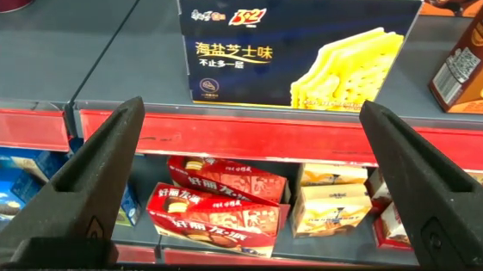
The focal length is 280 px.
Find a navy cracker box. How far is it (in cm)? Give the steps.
Position in the image: (296, 37)
Opposite edges: (183, 37), (400, 46)
Span in pixels = √((400 - 183)² + (46 - 37)²) = 217 px
Actual span ≈ 15.2 cm
Distance = focal length × actual span / span in pixels = 280 × 15.2 / 217 = 19.6 cm
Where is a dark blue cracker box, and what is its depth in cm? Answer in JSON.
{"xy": [1, 188], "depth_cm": 49.3}
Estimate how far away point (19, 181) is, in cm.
50.9
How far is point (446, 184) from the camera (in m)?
0.079
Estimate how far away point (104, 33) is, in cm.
33.1
